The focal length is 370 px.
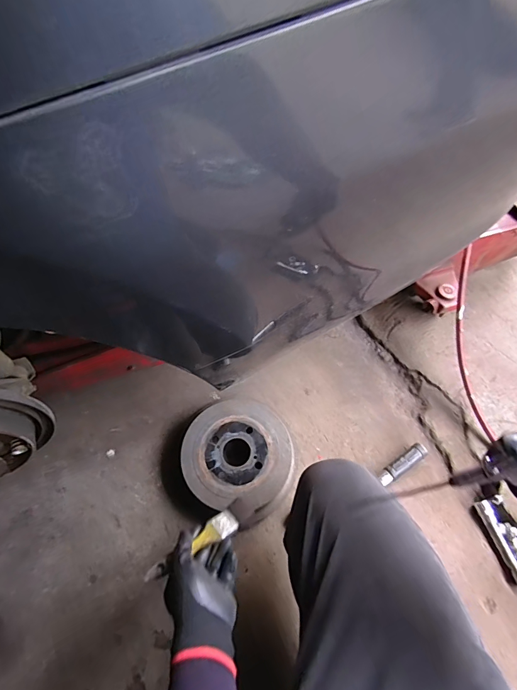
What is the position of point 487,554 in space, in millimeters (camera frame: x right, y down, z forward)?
(421, 385, 680)

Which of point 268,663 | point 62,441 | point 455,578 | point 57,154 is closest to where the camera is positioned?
point 57,154

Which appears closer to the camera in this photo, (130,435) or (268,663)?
(268,663)

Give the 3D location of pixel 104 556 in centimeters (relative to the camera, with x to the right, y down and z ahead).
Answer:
(-28.3, 38.8, 67.7)

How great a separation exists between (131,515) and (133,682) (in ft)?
0.818

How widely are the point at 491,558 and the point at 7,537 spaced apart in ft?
2.938

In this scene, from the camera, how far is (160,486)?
735 mm

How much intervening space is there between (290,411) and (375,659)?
47.9cm

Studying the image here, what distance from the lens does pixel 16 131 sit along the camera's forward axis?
32.6cm

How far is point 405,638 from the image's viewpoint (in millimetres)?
375

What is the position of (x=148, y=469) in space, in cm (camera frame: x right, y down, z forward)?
(-22.3, 25.4, 75.1)

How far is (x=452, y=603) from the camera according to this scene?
40.5cm

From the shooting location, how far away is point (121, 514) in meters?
0.713

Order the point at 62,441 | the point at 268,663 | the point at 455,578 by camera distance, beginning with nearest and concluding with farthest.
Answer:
1. the point at 268,663
2. the point at 455,578
3. the point at 62,441

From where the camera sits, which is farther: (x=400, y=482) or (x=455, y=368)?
(x=455, y=368)

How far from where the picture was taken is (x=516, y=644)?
2.034 feet

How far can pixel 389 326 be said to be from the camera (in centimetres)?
90.1

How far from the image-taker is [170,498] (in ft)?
2.372

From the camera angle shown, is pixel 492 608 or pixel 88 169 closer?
pixel 88 169

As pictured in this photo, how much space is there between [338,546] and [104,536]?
1.553 feet

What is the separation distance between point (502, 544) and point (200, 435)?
0.599 m

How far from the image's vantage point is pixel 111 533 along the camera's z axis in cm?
69.6

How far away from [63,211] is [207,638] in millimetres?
478
